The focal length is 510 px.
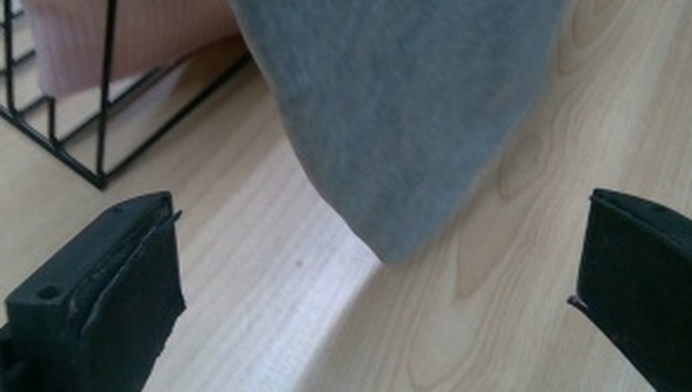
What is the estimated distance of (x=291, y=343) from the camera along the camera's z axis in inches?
7.92

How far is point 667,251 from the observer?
76mm

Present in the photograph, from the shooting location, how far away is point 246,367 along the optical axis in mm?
195

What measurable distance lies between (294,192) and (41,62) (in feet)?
0.392

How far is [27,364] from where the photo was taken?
63 mm

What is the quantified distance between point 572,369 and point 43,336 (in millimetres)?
197

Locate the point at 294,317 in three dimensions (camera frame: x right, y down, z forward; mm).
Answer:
(-21, 49, 207)

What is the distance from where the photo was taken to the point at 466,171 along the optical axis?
232 millimetres

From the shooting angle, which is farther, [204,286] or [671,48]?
[671,48]

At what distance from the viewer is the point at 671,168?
10.34 inches

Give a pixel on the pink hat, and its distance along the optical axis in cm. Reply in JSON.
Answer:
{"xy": [95, 1], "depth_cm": 19.1}

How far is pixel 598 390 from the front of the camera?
0.659 ft

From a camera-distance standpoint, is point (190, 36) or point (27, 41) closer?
point (190, 36)

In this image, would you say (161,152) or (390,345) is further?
(161,152)

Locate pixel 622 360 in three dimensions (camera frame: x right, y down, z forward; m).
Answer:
(0.110, 0.065, 0.209)

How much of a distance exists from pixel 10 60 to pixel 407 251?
7.86 inches

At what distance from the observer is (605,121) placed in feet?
0.906

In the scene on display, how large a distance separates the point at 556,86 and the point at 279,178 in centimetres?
16.3

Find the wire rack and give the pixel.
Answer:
(1, 83)
